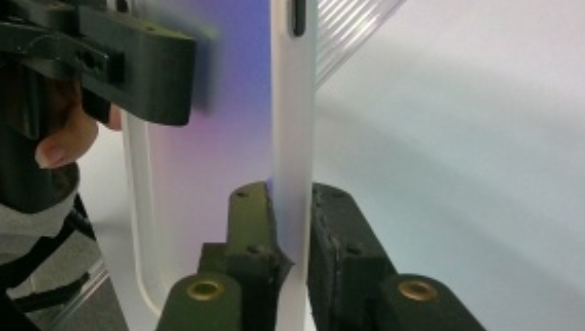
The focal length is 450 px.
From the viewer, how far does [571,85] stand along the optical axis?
21.8 cm

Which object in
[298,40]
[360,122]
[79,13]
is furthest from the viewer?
[360,122]

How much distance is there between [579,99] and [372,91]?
10.6 centimetres

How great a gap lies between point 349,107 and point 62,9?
18.8 cm

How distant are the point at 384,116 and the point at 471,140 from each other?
0.053m

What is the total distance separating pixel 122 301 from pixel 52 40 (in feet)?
0.706

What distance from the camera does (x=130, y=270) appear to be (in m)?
0.303

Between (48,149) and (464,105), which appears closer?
(48,149)

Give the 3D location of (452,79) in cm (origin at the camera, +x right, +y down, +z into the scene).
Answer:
(8.6, -4.6, 25.4)

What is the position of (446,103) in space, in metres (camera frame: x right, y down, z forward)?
(0.080, -0.032, 0.247)

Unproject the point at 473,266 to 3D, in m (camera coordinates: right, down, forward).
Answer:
(0.075, 0.042, 0.192)

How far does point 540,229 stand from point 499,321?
4.2 centimetres

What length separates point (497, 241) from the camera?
0.193m

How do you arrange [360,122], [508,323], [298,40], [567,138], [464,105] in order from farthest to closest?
[360,122] > [464,105] > [567,138] > [508,323] > [298,40]

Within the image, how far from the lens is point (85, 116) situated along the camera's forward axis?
198mm

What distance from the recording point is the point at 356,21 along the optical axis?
1.068 feet

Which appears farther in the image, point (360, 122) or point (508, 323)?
point (360, 122)

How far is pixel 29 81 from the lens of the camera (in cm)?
15.2

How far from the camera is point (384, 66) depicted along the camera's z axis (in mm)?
287

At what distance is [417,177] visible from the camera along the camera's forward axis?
23.0cm

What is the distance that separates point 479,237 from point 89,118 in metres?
0.181

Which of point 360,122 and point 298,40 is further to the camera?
point 360,122

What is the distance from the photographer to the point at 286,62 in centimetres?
7.2
